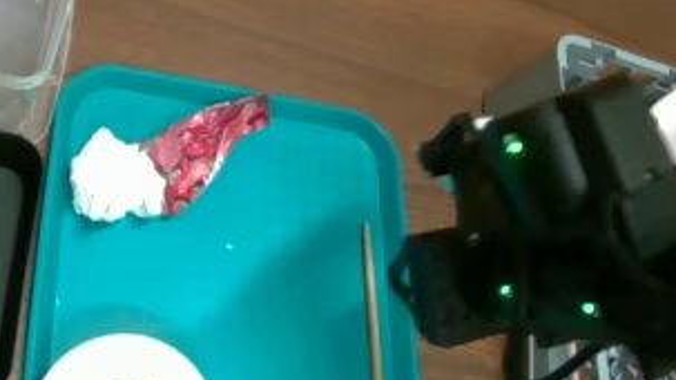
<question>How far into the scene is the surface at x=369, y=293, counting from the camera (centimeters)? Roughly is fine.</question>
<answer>61 centimeters.</answer>
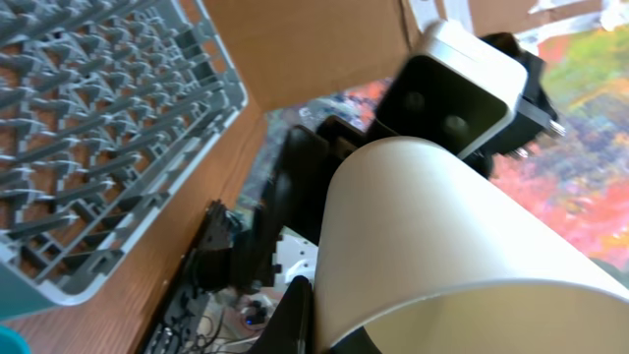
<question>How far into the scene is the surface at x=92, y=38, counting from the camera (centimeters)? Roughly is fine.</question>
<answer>43 centimeters.</answer>
